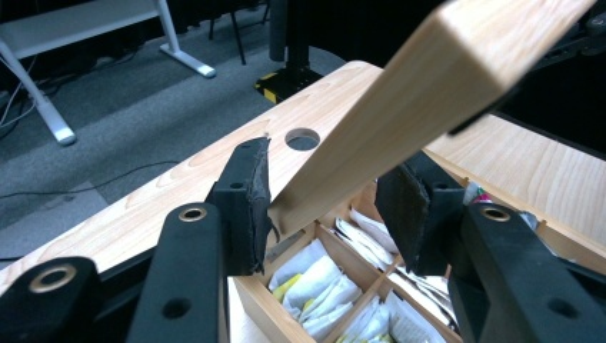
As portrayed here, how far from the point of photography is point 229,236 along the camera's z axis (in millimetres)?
81

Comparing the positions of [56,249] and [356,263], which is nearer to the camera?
[356,263]

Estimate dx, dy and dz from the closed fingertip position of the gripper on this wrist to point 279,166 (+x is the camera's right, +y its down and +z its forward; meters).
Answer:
(-0.041, -0.009, 0.294)

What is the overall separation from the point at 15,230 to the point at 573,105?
161.3 cm

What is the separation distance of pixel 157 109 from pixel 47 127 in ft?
1.620

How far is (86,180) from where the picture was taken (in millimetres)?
1236

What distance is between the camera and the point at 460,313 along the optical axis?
6.9 cm

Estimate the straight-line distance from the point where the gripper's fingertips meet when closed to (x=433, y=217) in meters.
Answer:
0.043

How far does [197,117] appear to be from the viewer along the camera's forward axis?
1.523 m

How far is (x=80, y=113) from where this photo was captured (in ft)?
5.024

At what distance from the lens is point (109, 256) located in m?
0.316

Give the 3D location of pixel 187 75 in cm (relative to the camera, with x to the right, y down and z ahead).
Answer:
(-66.4, -55.9, 178.6)

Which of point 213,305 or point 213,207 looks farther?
point 213,207

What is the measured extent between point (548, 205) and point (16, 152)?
1822 mm

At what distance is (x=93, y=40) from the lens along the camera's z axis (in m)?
1.787

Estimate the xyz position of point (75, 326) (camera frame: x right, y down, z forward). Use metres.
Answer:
(-0.036, 0.025, 0.049)

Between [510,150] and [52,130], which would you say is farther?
[52,130]

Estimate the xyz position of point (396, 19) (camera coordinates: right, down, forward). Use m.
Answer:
(0.350, -0.570, 1.153)

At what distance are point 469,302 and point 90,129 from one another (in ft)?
5.719

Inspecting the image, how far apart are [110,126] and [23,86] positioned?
509 mm

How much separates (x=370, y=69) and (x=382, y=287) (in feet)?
1.483

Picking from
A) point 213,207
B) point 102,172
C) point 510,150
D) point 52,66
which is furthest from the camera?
point 52,66

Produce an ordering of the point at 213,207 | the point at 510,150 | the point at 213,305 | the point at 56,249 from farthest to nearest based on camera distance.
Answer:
the point at 510,150 → the point at 56,249 → the point at 213,207 → the point at 213,305

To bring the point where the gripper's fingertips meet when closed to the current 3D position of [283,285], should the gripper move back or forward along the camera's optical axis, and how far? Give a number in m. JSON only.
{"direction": "forward", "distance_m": 0.138}

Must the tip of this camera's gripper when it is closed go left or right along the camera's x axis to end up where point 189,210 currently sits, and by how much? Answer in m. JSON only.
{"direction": "left", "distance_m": 0.037}

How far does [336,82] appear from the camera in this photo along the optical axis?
54.8 cm

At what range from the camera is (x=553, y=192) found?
38.4 centimetres
